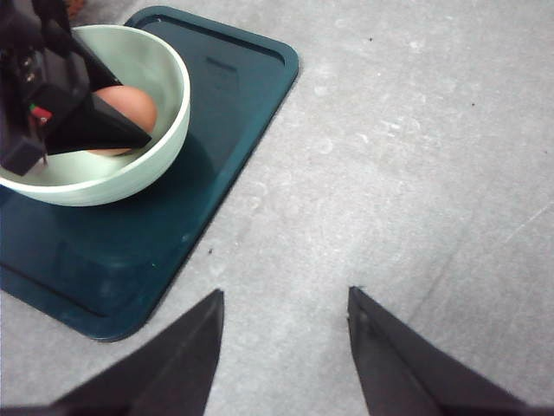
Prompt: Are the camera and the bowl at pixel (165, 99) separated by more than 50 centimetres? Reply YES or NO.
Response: NO.

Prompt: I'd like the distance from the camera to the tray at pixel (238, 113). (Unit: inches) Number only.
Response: 12.1

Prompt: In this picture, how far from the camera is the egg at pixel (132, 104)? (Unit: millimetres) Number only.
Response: 253

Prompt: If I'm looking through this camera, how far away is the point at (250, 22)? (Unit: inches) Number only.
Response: 14.2

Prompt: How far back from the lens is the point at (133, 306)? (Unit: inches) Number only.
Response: 9.2

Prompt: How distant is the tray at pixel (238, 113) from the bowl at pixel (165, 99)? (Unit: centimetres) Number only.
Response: 5.7

